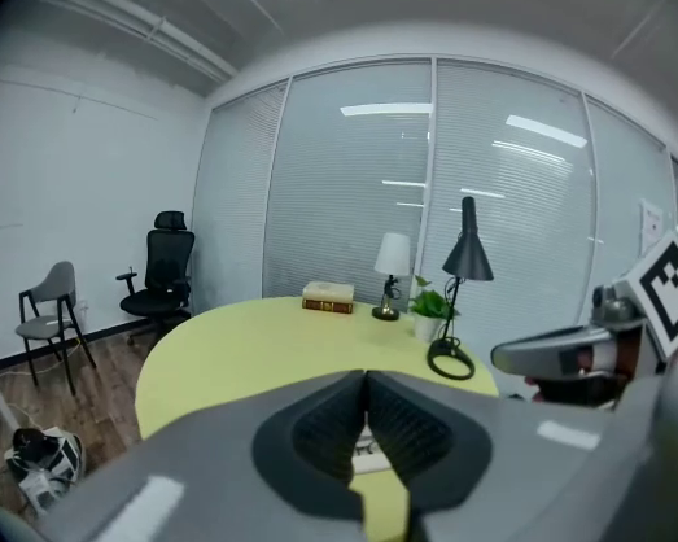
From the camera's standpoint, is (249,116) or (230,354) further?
(249,116)

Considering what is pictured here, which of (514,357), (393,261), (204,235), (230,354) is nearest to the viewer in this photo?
(514,357)

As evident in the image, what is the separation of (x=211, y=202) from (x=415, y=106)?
1878 millimetres

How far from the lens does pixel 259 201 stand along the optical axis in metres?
1.431

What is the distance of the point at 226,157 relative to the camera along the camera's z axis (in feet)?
5.183

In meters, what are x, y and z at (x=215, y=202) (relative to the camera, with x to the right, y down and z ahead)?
(-1.172, -0.638, 1.662)

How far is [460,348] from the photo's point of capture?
1.873 feet

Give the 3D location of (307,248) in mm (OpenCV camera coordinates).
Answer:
(-208, -151, 1297)

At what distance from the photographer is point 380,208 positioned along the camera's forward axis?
109.2cm

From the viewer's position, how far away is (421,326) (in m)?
0.641

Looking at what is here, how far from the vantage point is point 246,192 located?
1.485 metres

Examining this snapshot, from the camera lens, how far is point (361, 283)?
1.178 meters

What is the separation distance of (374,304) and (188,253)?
5.829ft

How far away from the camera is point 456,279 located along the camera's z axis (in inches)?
21.94

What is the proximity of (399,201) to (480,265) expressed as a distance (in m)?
0.739

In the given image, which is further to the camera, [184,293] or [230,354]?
[184,293]

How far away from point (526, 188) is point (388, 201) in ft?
2.667

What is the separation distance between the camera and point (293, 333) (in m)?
0.629

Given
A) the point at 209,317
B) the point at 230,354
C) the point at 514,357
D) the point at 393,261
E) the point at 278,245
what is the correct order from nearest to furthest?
the point at 514,357 < the point at 230,354 < the point at 209,317 < the point at 393,261 < the point at 278,245

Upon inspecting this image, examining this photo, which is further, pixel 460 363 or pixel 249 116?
pixel 249 116

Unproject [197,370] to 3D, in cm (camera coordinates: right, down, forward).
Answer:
(-33.2, 22.7, 37.9)

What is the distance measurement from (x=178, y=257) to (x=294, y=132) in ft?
5.024

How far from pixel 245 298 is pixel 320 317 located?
3.477 feet
